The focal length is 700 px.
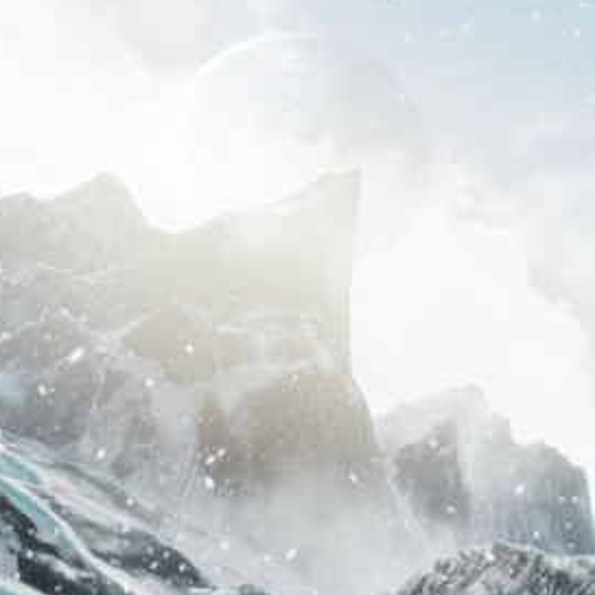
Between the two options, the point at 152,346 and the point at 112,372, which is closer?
the point at 112,372

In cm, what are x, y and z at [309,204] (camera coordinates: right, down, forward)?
(81, -956, 7096)

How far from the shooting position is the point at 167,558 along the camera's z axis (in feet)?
63.1

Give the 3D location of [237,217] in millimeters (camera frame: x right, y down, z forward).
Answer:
(-5940, -7623, 65475)

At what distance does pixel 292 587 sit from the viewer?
98.6ft

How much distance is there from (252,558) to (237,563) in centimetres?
196

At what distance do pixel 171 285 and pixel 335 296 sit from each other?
54.2ft

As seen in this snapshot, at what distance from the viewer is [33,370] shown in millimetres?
34292

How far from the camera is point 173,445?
1435 inches

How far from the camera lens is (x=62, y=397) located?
33.6 metres

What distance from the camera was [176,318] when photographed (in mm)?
43528

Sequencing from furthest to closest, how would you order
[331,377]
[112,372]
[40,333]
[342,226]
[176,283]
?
[342,226], [176,283], [331,377], [112,372], [40,333]

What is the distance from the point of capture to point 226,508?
1407 inches

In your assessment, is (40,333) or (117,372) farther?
(117,372)

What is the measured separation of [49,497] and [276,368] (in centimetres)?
2638

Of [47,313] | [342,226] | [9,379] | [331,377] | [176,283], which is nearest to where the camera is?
[9,379]

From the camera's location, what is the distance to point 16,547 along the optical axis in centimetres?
1294

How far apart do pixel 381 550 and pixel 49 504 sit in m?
23.9

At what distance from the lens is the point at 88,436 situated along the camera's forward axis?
113 ft

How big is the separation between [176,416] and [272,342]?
1261 cm

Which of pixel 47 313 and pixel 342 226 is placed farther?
pixel 342 226

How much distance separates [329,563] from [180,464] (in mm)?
8257

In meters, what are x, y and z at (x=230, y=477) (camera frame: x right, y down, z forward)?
(-3.69, 8.69, 37.13)
